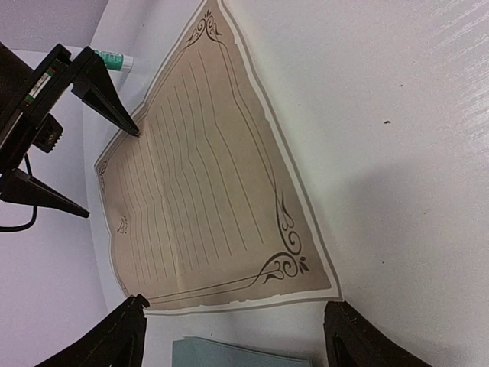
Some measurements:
<question>A gripper sweeps horizontally across the image from the left edge to the right edge. Which does it pass first, the envelope at (237, 355) or the glue stick at (114, 60)? Format: JSON</question>
<answer>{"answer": "the glue stick"}</answer>
<question>If tape were laid horizontally from the left edge of the picture, which would it reach using less tape, the envelope at (237, 355) or the glue stick at (114, 60)? Format: JSON</question>
<answer>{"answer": "the glue stick"}</answer>
<question>A scanner reads this picture one horizontal line at a time, beginning with the top line. Which of the letter at (214, 190) or the glue stick at (114, 60) does it reach first? Format: JSON</question>
<answer>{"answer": "the glue stick"}</answer>
